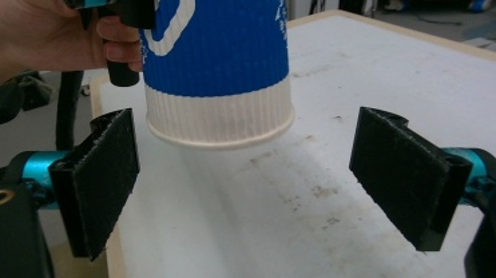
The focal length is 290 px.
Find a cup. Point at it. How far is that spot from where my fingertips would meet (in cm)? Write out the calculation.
Where the fingertips would meet: pixel (244, 158), depth ~ 11.2 cm
Cup: pixel (214, 43), depth ~ 10.6 cm
Ahead = object depth - fingertip depth = 10.6 - 11.2 = -0.6 cm
Right of the fingertips ~ -1.2 cm
Down from the fingertips ~ -4.2 cm
Straight-line distance = sqrt(ahead**2 + right**2 + down**2) = sqrt((-0.6)**2 + (-1.2)**2 + (-4.2)**2) = 4.4 cm
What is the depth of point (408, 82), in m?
0.374
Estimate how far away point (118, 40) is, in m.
0.206
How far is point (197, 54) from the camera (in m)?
0.109
